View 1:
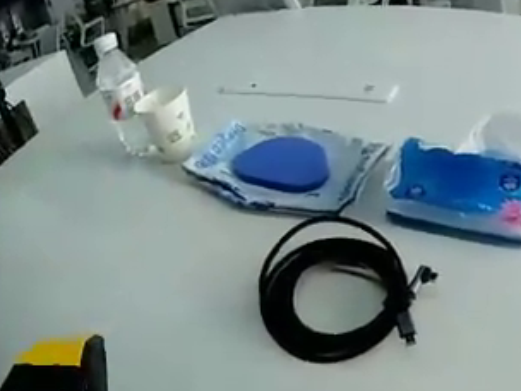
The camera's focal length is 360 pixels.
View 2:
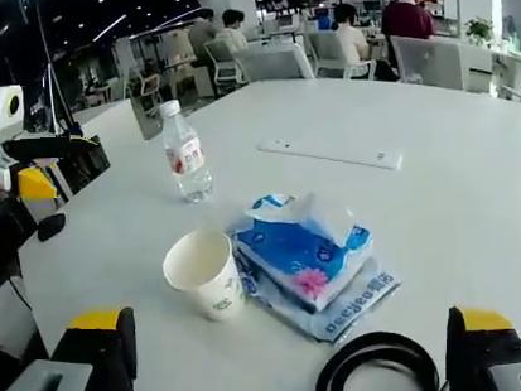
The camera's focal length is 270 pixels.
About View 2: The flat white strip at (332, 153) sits 20 inches from the camera.
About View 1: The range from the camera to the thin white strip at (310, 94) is 21 inches.
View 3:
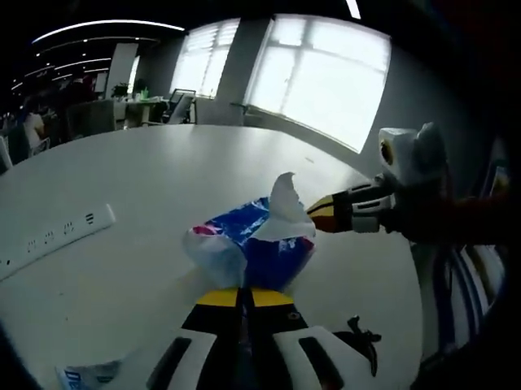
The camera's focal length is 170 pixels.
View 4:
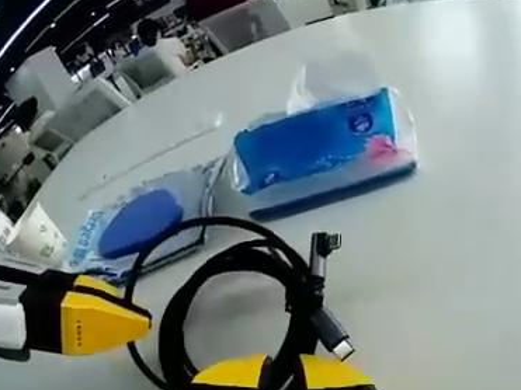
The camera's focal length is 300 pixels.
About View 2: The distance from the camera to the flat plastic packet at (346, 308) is 9 inches.
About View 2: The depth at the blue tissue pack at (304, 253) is 11 inches.
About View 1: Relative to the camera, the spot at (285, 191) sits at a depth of 15 inches.
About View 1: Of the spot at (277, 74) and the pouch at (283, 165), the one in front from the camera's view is the pouch at (283, 165).
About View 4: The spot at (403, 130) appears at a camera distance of 9 inches.
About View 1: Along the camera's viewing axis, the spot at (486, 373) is 7 inches out.
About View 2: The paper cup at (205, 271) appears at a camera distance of 11 inches.
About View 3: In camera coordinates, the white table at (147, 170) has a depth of 13 inches.
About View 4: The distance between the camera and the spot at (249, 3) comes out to 48 inches.
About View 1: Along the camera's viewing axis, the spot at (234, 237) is 14 inches out.
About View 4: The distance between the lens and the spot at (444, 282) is 6 inches.
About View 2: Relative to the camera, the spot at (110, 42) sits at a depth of 168 inches.
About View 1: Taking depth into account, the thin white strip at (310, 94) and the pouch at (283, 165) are 8 inches apart.
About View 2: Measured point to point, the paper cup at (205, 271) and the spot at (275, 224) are 4 inches apart.
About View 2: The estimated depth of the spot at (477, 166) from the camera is 15 inches.
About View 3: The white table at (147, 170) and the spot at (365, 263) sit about 19 inches from each other.
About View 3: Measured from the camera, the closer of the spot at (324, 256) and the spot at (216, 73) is the spot at (324, 256).
